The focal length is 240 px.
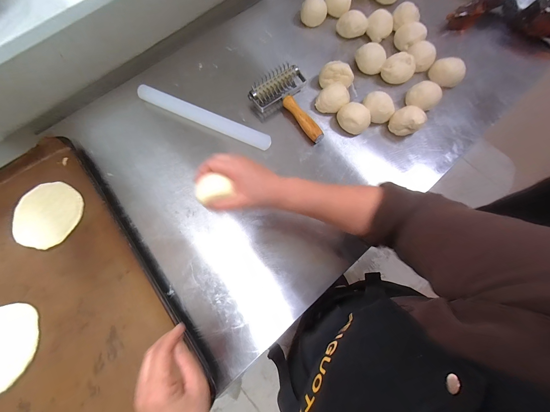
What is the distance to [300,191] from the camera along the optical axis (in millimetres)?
355

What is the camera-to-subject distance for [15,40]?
0.297 metres

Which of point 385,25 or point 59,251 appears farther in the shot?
point 385,25

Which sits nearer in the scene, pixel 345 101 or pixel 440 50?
pixel 345 101

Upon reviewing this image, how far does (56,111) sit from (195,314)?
1.824 feet

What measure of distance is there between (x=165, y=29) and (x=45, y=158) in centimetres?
45.9

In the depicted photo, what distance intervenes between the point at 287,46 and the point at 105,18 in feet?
1.461

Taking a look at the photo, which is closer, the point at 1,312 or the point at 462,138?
the point at 1,312

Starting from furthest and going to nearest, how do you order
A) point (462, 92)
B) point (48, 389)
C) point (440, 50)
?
point (440, 50), point (462, 92), point (48, 389)

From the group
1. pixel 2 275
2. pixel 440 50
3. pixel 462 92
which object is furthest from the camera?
pixel 440 50

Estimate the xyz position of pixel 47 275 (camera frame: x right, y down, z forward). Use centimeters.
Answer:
(-42.9, 13.1, 45.4)

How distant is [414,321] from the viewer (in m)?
0.215

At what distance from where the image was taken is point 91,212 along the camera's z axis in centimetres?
48.1

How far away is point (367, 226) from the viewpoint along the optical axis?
345 millimetres

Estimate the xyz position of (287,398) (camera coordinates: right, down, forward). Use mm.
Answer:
(18, 271, 339)

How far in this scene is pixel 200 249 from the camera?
18.01 inches

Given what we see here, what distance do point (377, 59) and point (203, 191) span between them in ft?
1.623

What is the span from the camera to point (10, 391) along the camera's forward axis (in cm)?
40.2

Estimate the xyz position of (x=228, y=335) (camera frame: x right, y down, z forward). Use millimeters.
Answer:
(-81, 226, 420)

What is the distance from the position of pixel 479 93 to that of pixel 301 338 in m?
0.674

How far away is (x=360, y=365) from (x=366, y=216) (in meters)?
0.180

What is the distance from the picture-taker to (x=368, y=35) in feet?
1.925

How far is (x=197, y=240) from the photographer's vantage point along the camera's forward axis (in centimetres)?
46.1
